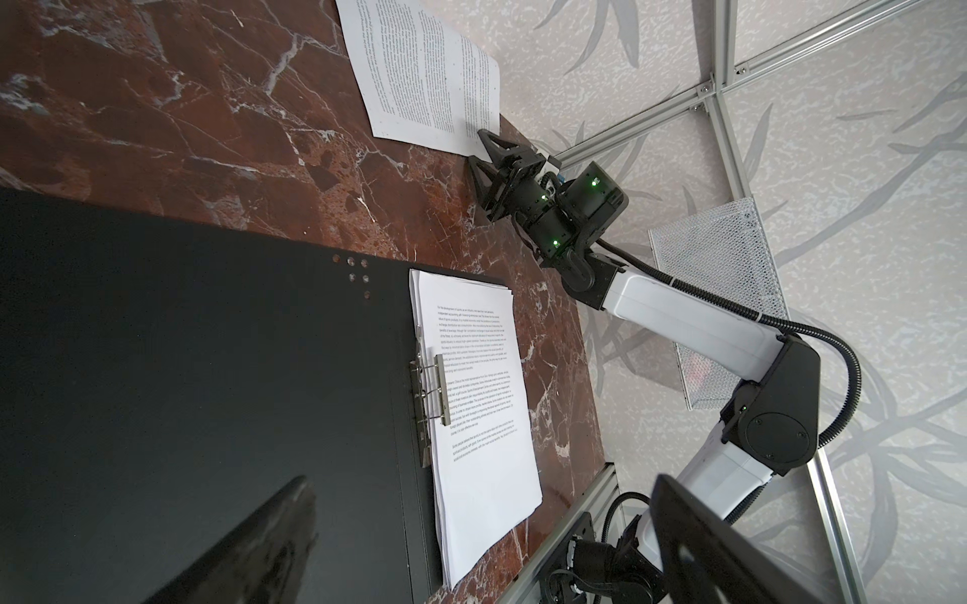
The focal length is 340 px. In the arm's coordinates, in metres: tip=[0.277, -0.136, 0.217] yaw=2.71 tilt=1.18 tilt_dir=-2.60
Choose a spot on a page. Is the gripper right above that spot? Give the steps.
Page: pixel (485, 464)
Spot straight below the gripper: (204, 477)
Offset right in the image: about 0.286 m
Offset up in the image: about 0.002 m
Image right, in the arm's axes = (cos(yaw), sin(yaw)) = (cos(2.71), sin(2.71)) = (-0.908, 0.418)
Image up, in the arm's axes = (-sin(yaw), cos(yaw)) = (-0.418, -0.908)
Move = offset right * image right + offset up * image up = 0.286 * (-0.908, 0.418) + 0.002 * (-0.418, -0.908) = (-0.261, 0.118) m
Target = tip + move = (0.277, -0.136) + (-0.261, 0.118) = (0.016, -0.018) m
Distance to move = sqrt((-0.261)^2 + 0.118^2) = 0.286 m
Lined up (within 0.02 m)? 0.286 >= 0.02, so no
